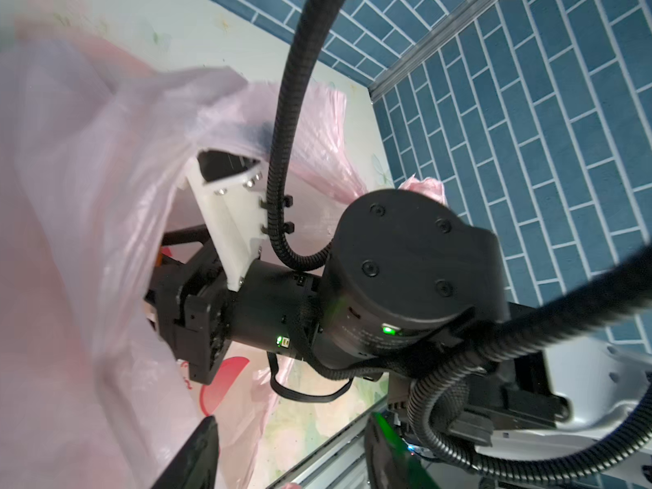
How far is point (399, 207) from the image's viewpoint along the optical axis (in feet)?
0.374

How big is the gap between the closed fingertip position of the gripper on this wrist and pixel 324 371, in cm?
5.2

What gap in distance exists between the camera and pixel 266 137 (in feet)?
0.422

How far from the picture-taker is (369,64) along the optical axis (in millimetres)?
802

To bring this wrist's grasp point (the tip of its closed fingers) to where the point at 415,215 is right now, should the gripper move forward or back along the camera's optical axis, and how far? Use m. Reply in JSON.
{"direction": "forward", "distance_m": 0.025}

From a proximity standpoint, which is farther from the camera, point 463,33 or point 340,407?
point 463,33

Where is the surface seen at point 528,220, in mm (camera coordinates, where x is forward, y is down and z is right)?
(681, -45, 444)

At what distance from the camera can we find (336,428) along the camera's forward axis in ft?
1.380

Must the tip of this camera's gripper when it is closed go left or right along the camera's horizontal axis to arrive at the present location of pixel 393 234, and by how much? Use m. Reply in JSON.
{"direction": "right", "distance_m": 0.037}

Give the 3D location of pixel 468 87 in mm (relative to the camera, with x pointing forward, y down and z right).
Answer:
(756, -354, 340)

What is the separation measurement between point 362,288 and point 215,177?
89mm

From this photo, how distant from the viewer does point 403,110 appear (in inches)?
33.91

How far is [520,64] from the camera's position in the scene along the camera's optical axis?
69.1 cm

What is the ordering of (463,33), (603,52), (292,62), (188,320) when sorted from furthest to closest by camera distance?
(463,33) → (603,52) → (188,320) → (292,62)

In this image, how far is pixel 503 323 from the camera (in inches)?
3.61

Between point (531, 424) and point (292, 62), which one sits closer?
point (292, 62)

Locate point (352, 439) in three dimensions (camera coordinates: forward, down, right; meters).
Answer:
(0.439, 0.302, 0.042)

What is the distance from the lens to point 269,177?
0.122 m

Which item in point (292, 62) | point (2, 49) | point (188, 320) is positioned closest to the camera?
point (292, 62)

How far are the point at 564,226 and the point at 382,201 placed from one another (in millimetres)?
705

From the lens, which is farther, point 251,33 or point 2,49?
point 251,33

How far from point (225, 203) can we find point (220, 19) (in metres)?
0.504

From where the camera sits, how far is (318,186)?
5.89 inches

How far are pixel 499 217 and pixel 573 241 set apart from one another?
135 millimetres

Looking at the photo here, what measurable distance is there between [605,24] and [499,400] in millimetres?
767

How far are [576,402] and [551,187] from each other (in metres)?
0.635

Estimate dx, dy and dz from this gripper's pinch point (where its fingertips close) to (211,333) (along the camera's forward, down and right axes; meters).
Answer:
(0.052, -0.013, -0.050)
